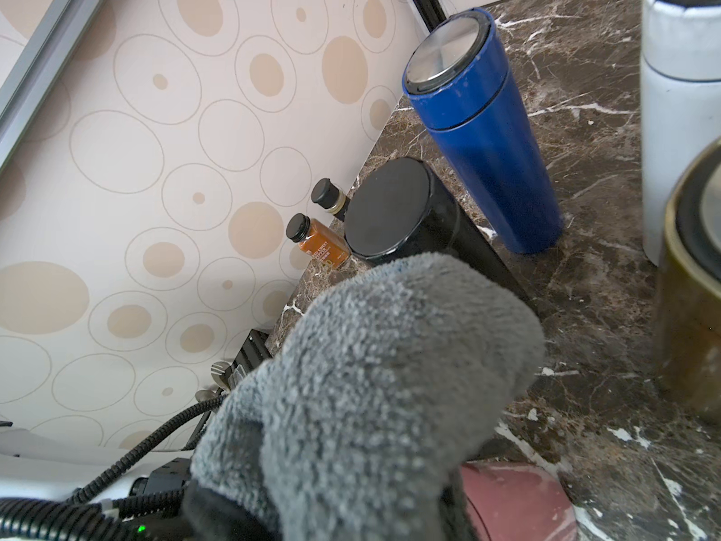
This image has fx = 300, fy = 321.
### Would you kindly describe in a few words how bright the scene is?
Fairly well lit overall.

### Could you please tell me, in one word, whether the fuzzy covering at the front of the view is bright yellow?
Grey.

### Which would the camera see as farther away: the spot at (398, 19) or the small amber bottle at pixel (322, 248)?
the spot at (398, 19)

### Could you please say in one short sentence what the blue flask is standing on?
The blue flask is standing on a dark, marble-patterned surface.

